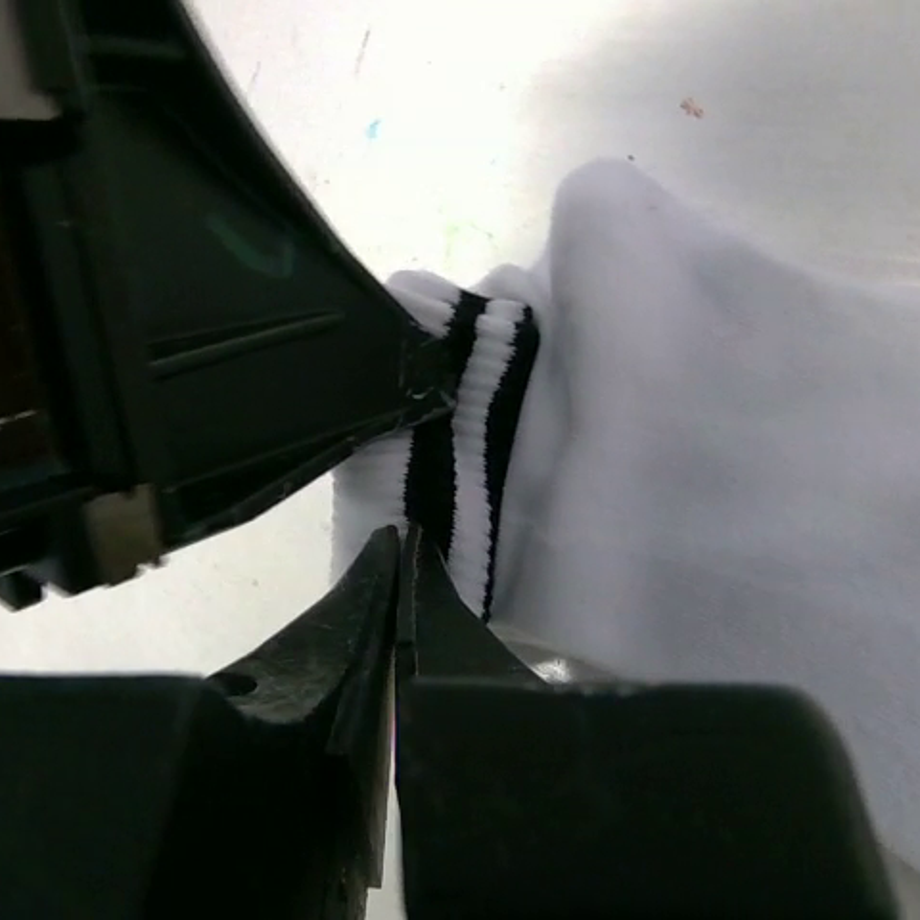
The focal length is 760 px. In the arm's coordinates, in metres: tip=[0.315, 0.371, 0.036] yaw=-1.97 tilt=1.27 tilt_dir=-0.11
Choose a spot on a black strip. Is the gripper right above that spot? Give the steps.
Black strip: pixel (512, 391)
Spot straight below the gripper: (404, 549)
Offset right in the picture ~ 0.018 m
Offset up in the picture ~ 0.032 m
Picture right, in the arm's axes = (cos(yaw), sin(yaw)) = (cos(-1.97), sin(-1.97)) = (-0.389, -0.921)
Picture up, in the arm's axes = (-sin(yaw), cos(yaw)) = (0.921, -0.389)
Move = offset right * picture right + offset up * picture up = 0.018 * (-0.389, -0.921) + 0.032 * (0.921, -0.389) = (0.022, -0.029) m
Goal = tip + move = (0.315, 0.371) + (0.022, -0.029) = (0.337, 0.342) m
Distance to move = sqrt(0.022**2 + (-0.029)**2) = 0.036 m
Lined up (within 0.02 m)? 0.036 >= 0.02, so no
